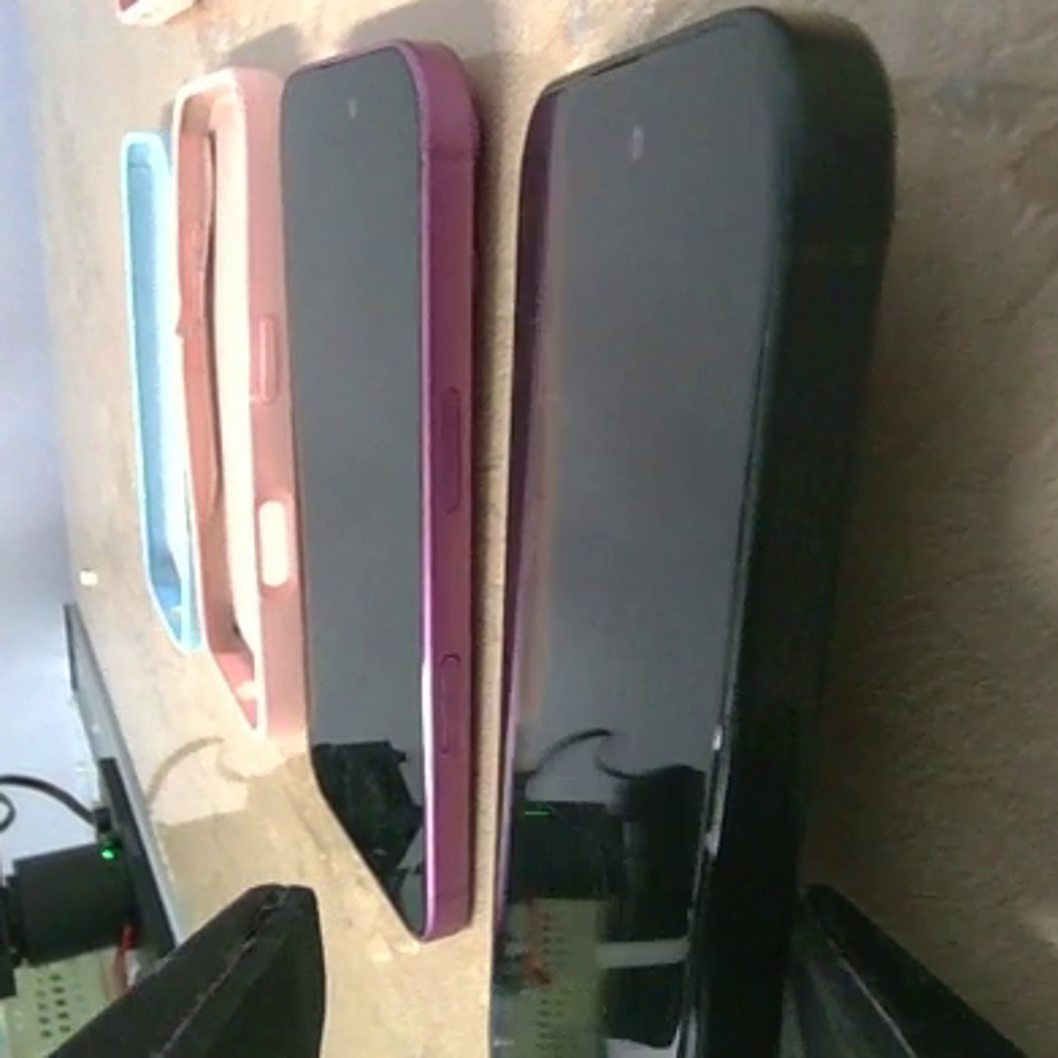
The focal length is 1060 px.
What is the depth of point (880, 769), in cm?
9.6
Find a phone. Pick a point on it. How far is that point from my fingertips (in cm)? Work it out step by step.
Where the fingertips would meet: at (543, 947), depth ≈ 9.6 cm
Phone: at (377, 123), depth ≈ 15.2 cm
Forward = object depth - fingertip depth = 15.2 - 9.6 = 5.6 cm
Right of the fingertips ≈ -2.4 cm
Down from the fingertips ≈ -9.9 cm
Total distance = √(forward² + right² + down²) = √(5.6² + (-2.4)² + (-9.9)²) = 11.6 cm
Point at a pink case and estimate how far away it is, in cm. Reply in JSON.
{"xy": [225, 312], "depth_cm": 27.1}
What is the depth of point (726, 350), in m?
0.077
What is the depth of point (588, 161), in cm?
9.5
